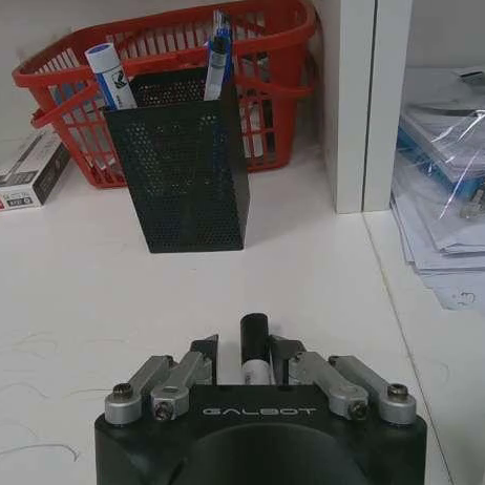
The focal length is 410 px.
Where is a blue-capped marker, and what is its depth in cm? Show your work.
Location: (109, 77)
Endpoints: (98, 83), (123, 73)
Span in pixels = sqrt((123 - 98)^2 + (83 - 73)^2) = 27 px
Real span: about 1.5 cm
Distance from the camera = focal length * real span / span in pixels = 410 * 1.5 / 27 = 22.8 cm
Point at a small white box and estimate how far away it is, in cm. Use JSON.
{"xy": [26, 169], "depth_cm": 41.2}
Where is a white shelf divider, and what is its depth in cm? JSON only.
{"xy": [361, 100], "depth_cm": 25.7}
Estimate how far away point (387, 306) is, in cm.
24.1
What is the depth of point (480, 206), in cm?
26.4
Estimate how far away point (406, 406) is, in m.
0.12
